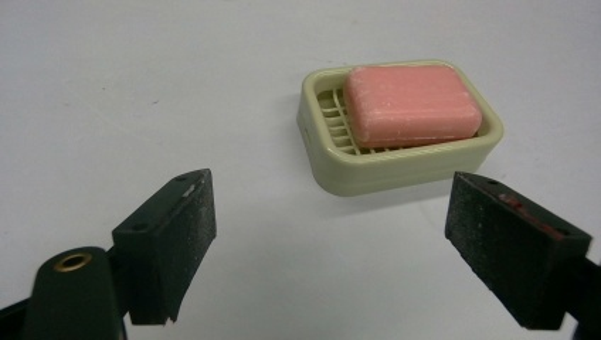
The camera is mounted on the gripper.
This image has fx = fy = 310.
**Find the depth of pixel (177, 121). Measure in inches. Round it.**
9

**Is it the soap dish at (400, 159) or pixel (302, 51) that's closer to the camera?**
soap dish at (400, 159)

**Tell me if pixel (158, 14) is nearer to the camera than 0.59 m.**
yep

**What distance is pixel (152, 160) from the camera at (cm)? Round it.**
20

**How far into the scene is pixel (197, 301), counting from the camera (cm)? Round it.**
16

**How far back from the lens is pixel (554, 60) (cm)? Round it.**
30

